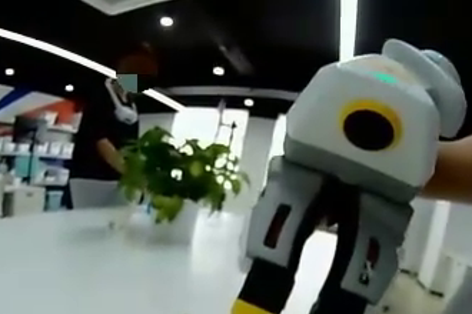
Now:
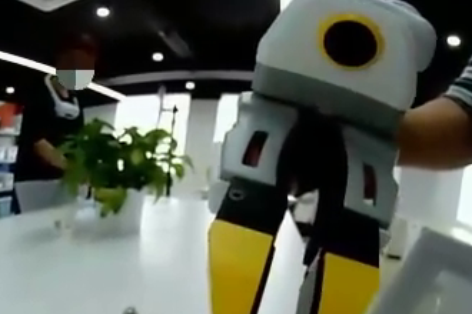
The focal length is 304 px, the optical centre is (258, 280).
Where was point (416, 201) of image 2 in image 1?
[463, 238]
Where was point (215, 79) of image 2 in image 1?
[273, 98]
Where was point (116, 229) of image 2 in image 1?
[169, 236]
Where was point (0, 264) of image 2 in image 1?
[50, 256]
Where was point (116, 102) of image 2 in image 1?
[174, 112]
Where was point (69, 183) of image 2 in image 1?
[126, 186]
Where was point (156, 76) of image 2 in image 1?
[216, 90]
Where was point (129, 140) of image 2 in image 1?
[190, 151]
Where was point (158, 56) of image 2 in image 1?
[218, 70]
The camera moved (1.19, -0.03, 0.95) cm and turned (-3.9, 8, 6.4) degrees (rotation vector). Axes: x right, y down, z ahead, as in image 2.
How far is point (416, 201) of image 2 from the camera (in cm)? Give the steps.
Match in image 1: (463, 238)
Lens distortion: too large to triangulate
Depth ≈ 408.1 cm
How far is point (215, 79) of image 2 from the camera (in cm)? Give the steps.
Match in image 1: (273, 98)
Lens distortion: too large to triangulate
Depth ≈ 418.4 cm
